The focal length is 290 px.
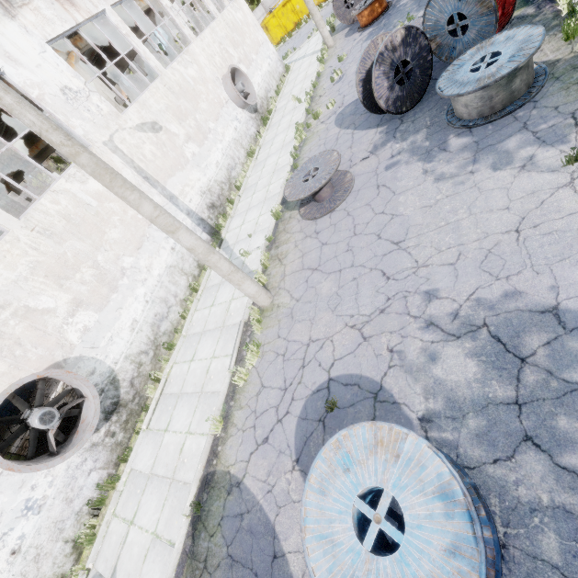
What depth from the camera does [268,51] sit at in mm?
21801

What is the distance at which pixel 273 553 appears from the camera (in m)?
4.64

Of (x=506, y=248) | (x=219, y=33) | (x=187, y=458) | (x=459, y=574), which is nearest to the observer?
(x=459, y=574)

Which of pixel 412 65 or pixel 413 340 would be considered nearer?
pixel 413 340

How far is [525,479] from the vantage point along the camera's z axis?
11.1 feet

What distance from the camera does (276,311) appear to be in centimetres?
787

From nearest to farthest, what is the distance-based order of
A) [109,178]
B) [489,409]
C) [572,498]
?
1. [572,498]
2. [489,409]
3. [109,178]

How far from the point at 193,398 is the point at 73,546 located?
4401 mm

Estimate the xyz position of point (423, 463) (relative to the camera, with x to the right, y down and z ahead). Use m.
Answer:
(1.52, 1.98, 3.33)

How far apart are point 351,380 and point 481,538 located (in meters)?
2.83

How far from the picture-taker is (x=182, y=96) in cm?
1377

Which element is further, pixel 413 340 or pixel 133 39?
pixel 133 39

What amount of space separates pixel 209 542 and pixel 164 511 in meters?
1.66

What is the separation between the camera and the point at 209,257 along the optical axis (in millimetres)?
6944

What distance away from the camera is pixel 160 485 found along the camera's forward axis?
7.00m

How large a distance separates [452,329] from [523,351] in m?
0.96

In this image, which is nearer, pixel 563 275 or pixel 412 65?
pixel 563 275

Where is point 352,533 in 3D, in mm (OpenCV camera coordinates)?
(734, 2827, 3392)

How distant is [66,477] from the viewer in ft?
24.6

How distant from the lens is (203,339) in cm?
936

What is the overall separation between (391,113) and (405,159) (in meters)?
2.05

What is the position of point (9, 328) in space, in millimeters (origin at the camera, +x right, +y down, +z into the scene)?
(-6893, 975, 7290)

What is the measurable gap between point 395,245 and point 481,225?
162cm
